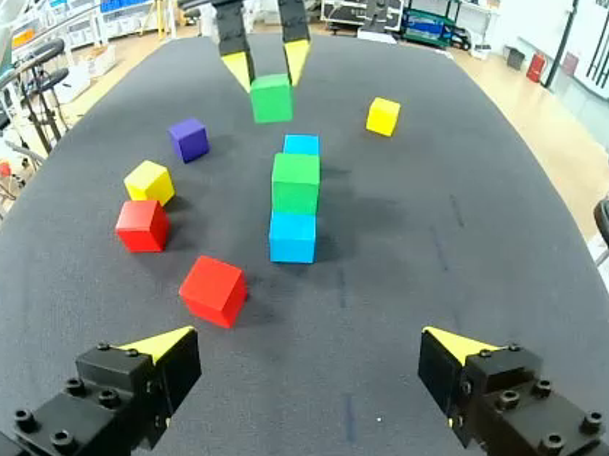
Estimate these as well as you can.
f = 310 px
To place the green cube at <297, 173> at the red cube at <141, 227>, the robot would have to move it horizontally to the left in the image.
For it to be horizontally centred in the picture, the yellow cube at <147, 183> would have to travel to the right.
